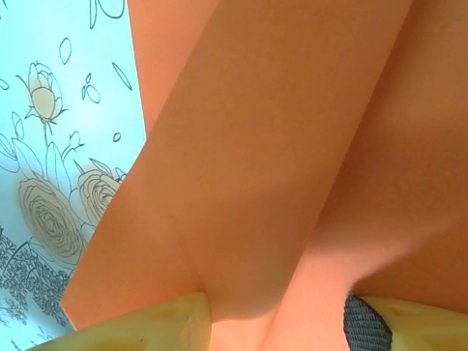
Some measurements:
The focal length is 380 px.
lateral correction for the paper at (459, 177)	Right
